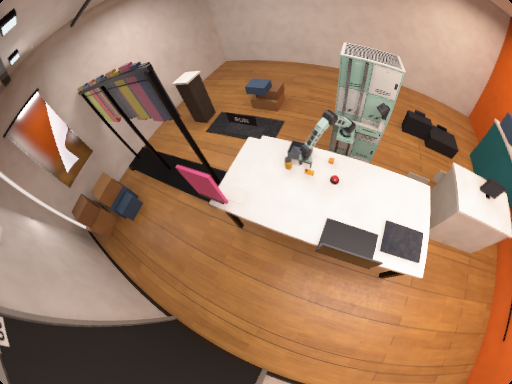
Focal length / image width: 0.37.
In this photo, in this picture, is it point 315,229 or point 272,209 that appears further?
point 272,209

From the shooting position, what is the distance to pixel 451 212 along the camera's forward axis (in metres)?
1.292

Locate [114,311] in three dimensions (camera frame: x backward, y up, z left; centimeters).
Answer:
(-130.1, -121.6, 144.0)

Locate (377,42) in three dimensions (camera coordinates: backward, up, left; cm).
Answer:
(-280.1, 342.8, -278.6)

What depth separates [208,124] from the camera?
11.894 ft

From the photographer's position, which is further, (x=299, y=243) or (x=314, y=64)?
(x=314, y=64)

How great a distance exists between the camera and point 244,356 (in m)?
1.674

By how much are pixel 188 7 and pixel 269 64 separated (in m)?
2.797

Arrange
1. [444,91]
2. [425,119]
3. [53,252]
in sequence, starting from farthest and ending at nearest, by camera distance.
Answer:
[444,91], [425,119], [53,252]

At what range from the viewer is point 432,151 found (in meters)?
2.401

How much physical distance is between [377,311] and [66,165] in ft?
17.052

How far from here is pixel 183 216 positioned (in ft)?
8.932

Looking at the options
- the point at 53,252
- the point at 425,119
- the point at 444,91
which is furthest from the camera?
the point at 444,91

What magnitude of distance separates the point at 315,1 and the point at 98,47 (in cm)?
452.8

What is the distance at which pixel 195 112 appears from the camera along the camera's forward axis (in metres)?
3.468

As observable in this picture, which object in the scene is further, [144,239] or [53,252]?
[144,239]

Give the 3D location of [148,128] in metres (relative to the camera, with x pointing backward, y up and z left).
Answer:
(-3.759, 1.459, 2.470)

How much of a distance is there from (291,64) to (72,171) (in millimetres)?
5673

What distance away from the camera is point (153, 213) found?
2859 mm

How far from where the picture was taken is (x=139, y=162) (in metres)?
3.485

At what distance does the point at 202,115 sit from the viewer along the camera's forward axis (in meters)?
3.472

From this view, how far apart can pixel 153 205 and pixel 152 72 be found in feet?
7.644

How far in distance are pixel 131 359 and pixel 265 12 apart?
635.0 cm
